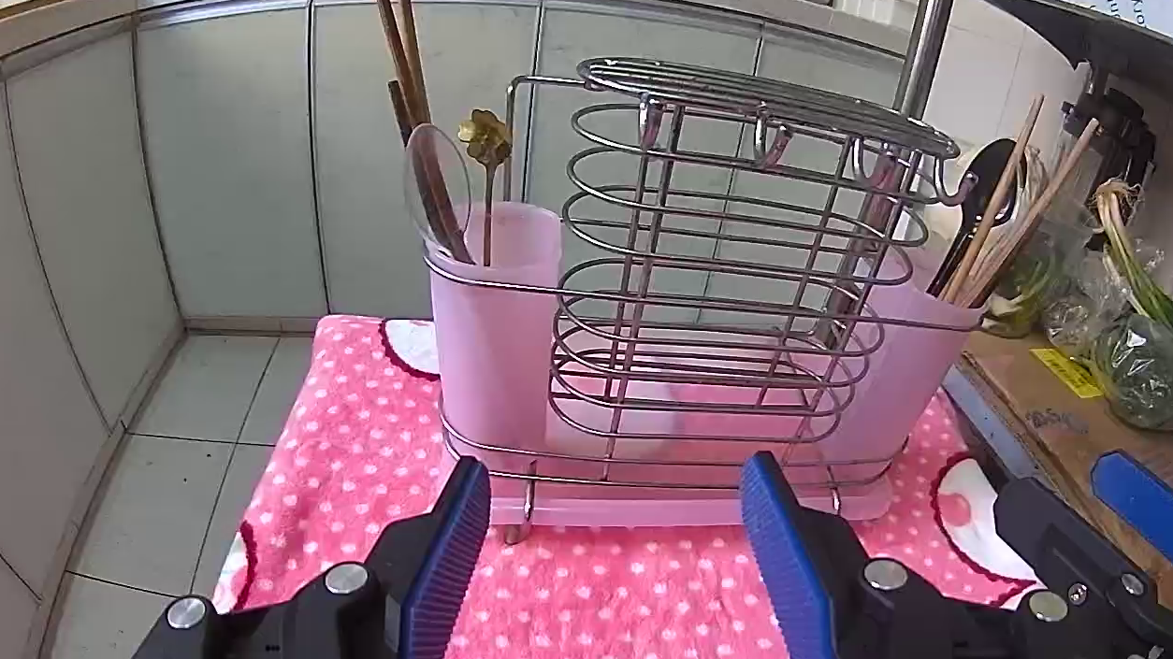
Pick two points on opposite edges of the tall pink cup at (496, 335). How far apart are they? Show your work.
Real span ≈ 5.2 cm
Opposite edges: (436, 330), (552, 340)
Span in the image = √((552 − 436)² + (340 − 330)²) = 116 px
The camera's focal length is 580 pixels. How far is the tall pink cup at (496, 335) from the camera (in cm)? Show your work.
Distance from the camera = focal length × real span ÷ span in the image = 580 × 5.2 ÷ 116 = 26.0 cm
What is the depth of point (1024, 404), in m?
0.424
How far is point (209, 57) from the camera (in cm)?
74.5
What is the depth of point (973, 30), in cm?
85.1
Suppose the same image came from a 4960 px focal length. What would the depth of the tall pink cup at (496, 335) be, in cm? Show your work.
Distance from the camera = focal length × real span ÷ span in the image = 4960 × 5.2 ÷ 116 = 222.3 cm
